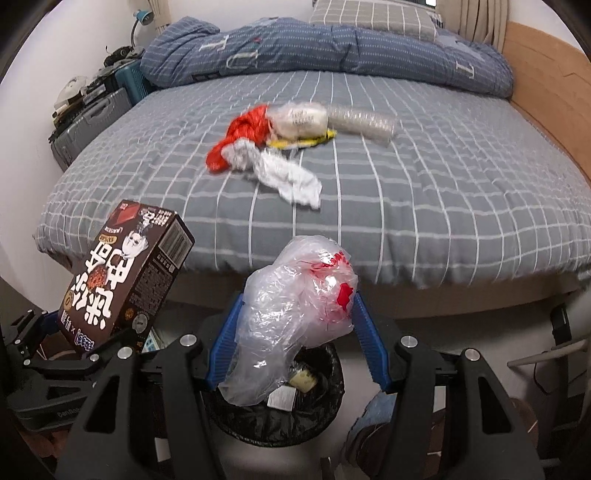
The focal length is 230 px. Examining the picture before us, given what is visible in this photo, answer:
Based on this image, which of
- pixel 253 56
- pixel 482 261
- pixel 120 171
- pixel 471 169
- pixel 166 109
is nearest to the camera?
pixel 482 261

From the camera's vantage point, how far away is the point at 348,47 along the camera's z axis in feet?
2.041

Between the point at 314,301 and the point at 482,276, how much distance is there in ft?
0.892

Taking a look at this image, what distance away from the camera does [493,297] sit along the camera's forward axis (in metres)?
0.341

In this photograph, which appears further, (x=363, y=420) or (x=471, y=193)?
(x=363, y=420)

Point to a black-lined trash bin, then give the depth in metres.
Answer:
[281, 414], 0.466 metres

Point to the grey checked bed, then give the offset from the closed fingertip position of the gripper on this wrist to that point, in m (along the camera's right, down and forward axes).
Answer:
[425,185], offset (0.168, -0.112, 0.140)

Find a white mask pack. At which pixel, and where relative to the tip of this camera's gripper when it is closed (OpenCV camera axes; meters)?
[303, 118], offset (0.003, -0.231, 0.196)

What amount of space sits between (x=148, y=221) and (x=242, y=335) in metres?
0.133

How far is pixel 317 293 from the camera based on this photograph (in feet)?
0.343

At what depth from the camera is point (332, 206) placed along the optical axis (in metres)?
0.247

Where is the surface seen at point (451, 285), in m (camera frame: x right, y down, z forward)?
(0.201, 0.060, 0.251)

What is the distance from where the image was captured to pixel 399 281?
0.829 ft

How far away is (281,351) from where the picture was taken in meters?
0.095

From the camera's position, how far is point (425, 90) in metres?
0.621

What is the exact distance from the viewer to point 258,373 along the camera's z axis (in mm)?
90

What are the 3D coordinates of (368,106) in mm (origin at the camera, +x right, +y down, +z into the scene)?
(156, -310, 445)

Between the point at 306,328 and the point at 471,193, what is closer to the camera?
the point at 306,328

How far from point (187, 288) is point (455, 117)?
768 mm

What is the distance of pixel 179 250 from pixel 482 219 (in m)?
0.356

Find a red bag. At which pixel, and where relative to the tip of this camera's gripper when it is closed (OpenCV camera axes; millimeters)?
(244,133), offset (-82, -190, 163)
